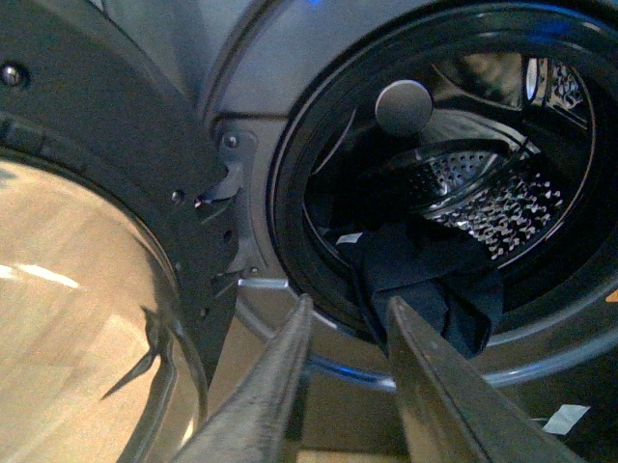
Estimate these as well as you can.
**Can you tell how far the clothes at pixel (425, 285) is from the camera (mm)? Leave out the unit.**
473

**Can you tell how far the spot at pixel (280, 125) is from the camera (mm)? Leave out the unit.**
324

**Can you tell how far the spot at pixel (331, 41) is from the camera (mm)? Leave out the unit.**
283

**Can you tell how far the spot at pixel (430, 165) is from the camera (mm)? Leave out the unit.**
802

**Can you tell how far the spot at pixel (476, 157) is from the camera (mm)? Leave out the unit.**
794

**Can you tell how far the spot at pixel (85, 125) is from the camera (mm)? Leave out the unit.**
204

